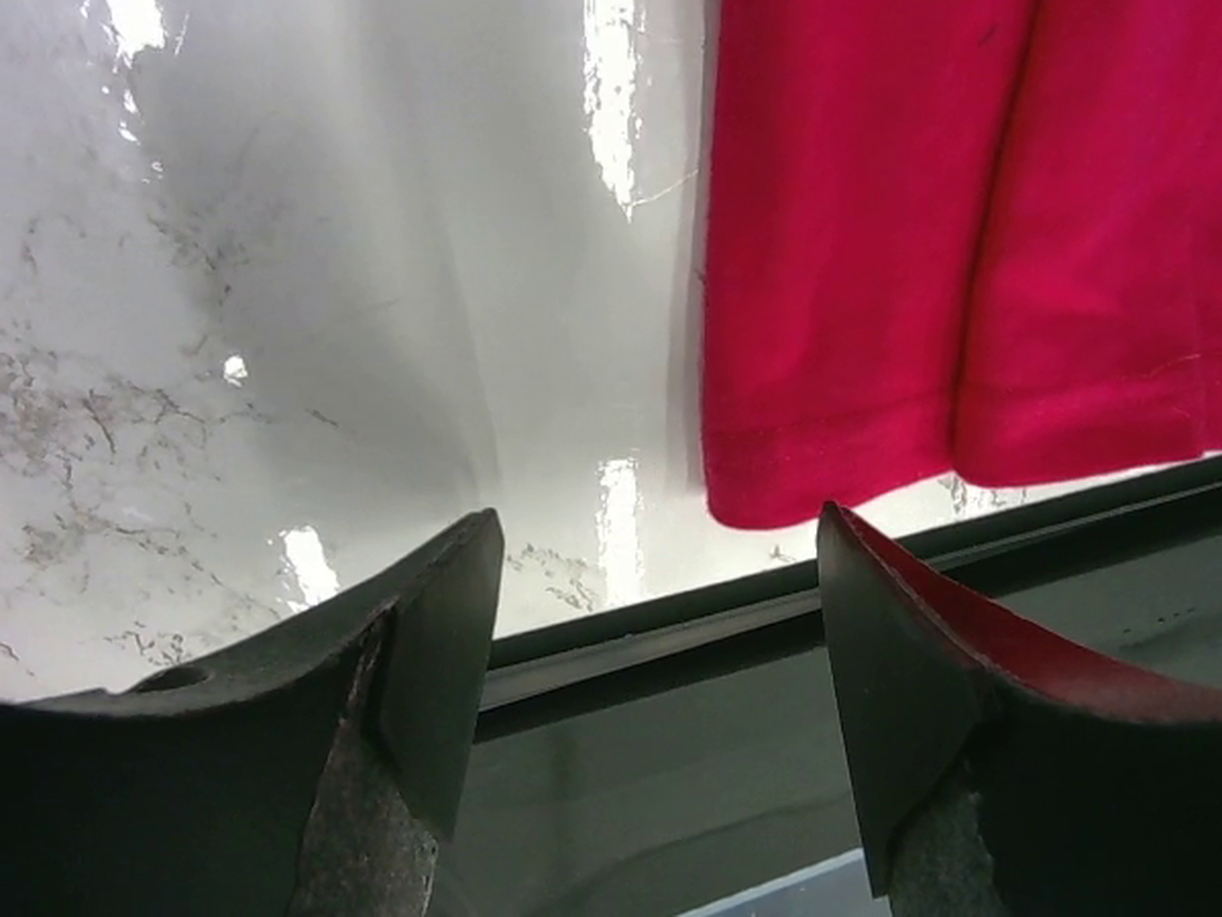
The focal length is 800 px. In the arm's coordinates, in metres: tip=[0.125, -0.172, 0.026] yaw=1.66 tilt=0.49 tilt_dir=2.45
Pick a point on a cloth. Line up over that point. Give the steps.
Cloth: at (1007, 233)
Spot straight below the gripper: (620, 473)
Gap right in the picture ≈ 0.077 m
Gap up in the picture ≈ 0.045 m
Picture right, in the arm's axes = (cos(yaw), sin(yaw)) = (cos(1.66), sin(1.66)) = (-0.089, 0.996)
Picture up, in the arm's axes = (-sin(yaw), cos(yaw)) = (-0.996, -0.089)
Move = gap right · picture right + gap up · picture up = 0.077 · (-0.089, 0.996) + 0.045 · (-0.996, -0.089) = (-0.052, 0.073) m
Goal = tip + move = (0.125, -0.172) + (-0.052, 0.073) = (0.073, -0.099) m
Distance to move = √((-0.052)² + 0.073²) = 0.090 m
Lined up before moving (within 0.02 m)? 0.090 ≥ 0.02, so no
